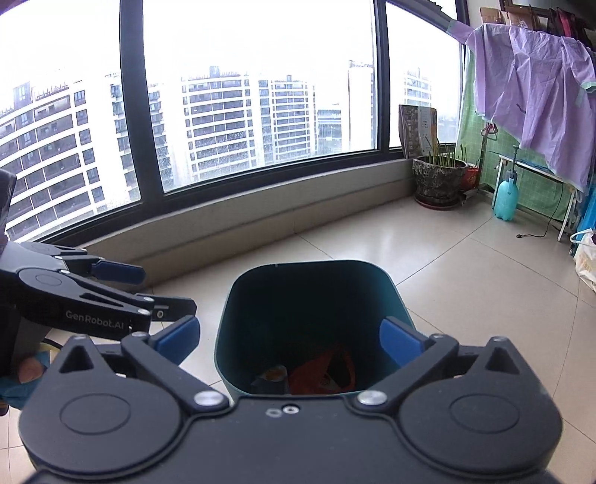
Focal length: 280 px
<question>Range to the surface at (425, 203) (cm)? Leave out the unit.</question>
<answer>124.6</answer>
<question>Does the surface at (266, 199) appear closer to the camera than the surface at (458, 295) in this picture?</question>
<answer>nope</answer>
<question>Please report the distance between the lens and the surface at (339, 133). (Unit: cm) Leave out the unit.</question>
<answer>108.7</answer>
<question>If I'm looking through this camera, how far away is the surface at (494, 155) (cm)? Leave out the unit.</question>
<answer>117.7</answer>
